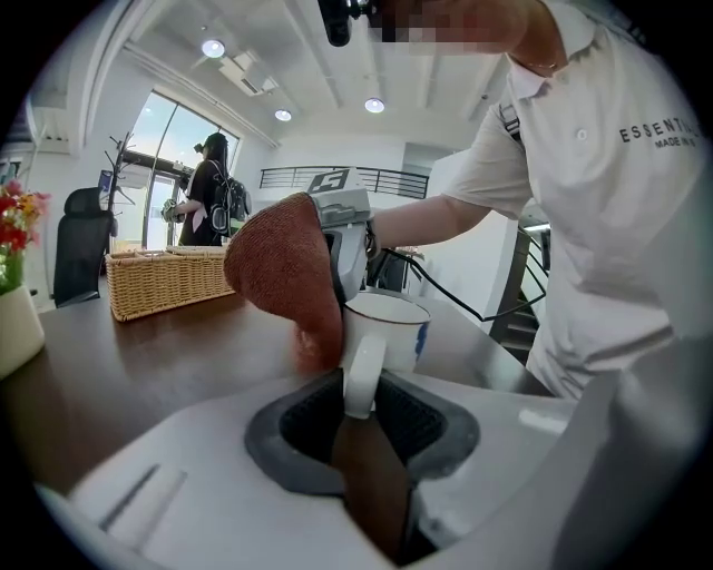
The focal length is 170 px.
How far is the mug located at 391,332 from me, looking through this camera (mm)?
The depth is 116 millimetres.
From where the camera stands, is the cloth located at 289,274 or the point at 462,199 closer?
That would be the cloth located at 289,274.
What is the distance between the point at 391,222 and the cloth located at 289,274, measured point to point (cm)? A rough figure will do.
I get 24 centimetres.
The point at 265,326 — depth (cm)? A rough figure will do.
Looks like 25 centimetres.
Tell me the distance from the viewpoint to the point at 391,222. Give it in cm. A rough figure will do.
About 28 centimetres from the camera.
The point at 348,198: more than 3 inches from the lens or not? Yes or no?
Yes
